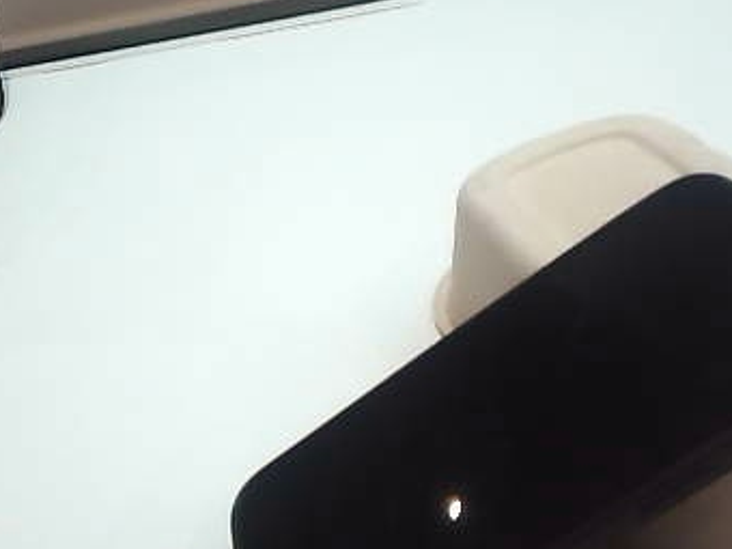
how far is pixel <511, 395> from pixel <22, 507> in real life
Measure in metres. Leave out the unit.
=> 0.183
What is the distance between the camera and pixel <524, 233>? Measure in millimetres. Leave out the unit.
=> 306
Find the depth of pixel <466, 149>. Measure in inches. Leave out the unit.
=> 18.4
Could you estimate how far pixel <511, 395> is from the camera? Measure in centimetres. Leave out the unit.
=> 24.8
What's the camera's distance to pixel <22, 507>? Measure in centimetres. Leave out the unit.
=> 33.4
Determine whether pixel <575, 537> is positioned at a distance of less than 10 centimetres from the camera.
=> no
